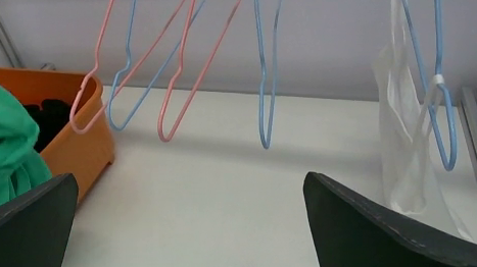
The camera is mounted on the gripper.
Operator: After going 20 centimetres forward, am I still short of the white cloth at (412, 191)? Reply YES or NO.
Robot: NO
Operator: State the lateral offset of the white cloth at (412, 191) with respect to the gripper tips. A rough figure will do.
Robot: 23 centimetres right
